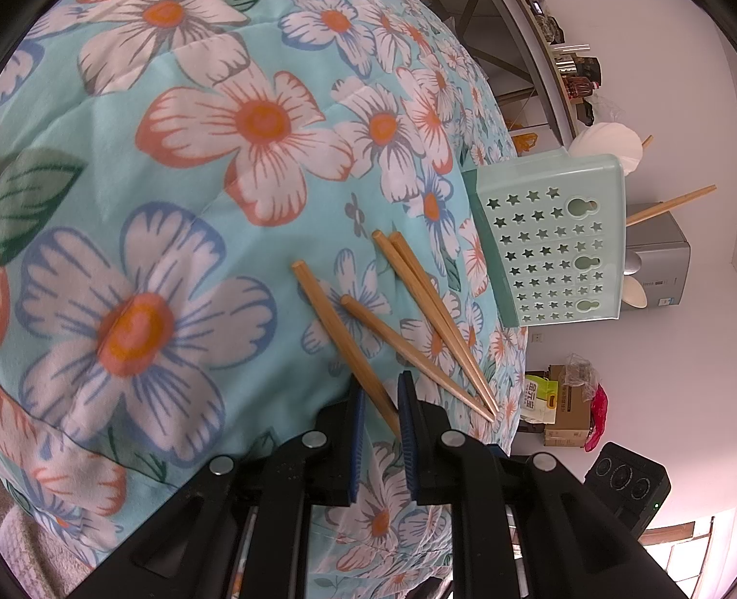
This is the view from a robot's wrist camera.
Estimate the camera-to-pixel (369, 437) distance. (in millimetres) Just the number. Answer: 110
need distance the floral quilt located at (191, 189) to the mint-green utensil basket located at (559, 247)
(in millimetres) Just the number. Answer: 248
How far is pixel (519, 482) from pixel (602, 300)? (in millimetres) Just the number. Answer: 249
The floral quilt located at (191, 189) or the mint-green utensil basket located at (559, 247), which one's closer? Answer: floral quilt
